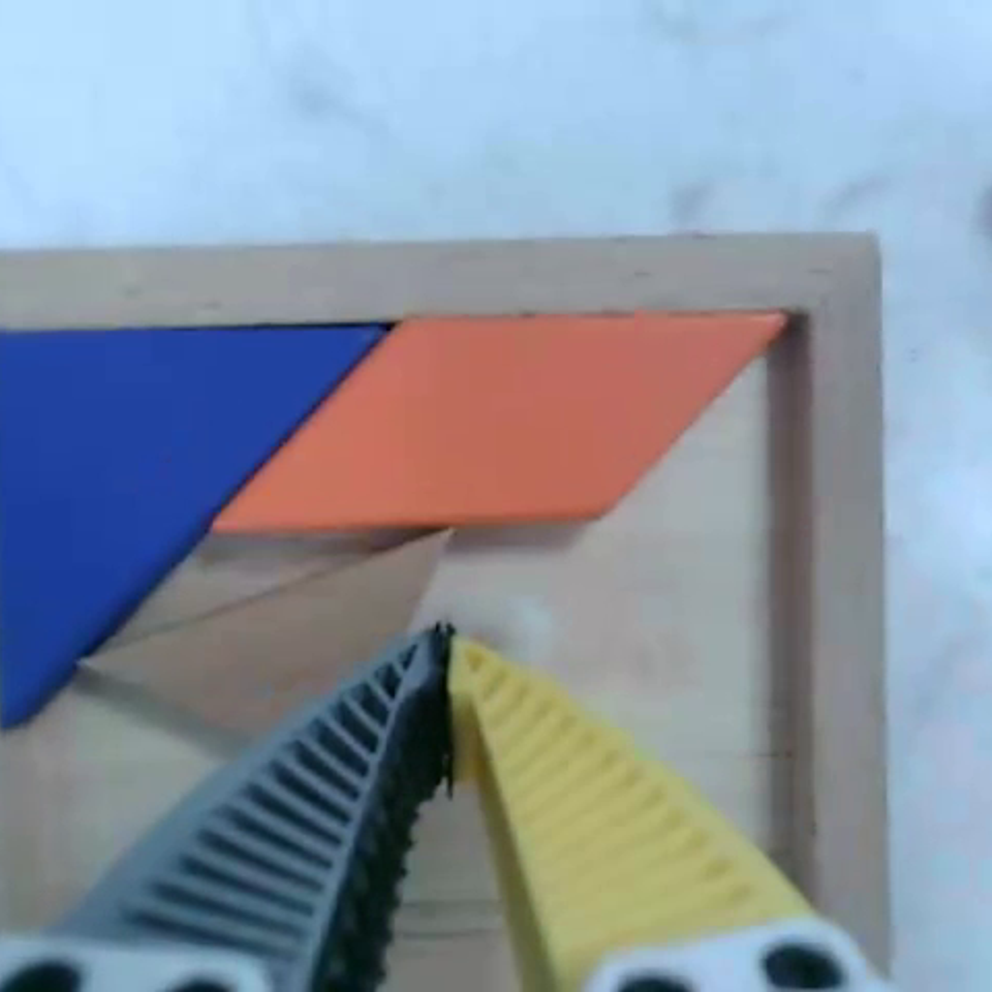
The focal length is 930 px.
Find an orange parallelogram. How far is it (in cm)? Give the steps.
Position in the image: (472, 418)
Endpoints: (495, 318), (502, 521)
Span in pixels = sqrt((502 - 495)**2 + (521 - 318)**2) = 203 px
Actual span ~ 2.5 cm
Depth = focal length * actual span / span in pixels = 930 * 2.5 / 203 = 11.5 cm
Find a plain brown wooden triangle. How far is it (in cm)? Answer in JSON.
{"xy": [238, 666], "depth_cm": 11.9}
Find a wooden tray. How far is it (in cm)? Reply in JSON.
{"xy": [711, 614], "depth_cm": 12.4}
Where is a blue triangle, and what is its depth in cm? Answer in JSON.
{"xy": [127, 435], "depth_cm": 11.3}
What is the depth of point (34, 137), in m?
0.121
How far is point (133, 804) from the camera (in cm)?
12.2
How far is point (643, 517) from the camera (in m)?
0.124
